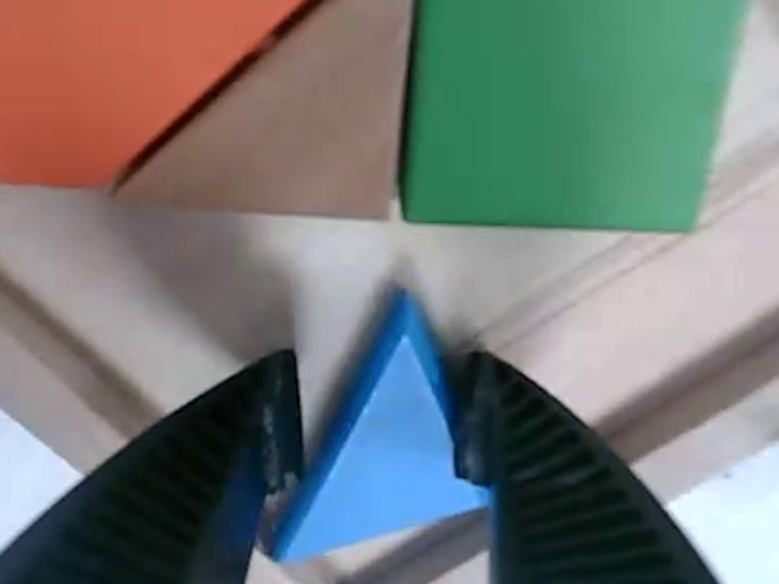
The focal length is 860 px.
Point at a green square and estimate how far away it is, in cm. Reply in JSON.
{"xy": [581, 31], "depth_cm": 8.9}
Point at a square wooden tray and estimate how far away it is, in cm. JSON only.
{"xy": [88, 312], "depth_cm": 11.4}
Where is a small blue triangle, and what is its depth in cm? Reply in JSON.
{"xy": [382, 476], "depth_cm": 11.8}
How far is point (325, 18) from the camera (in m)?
0.09
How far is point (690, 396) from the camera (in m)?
0.12
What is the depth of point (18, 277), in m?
0.11
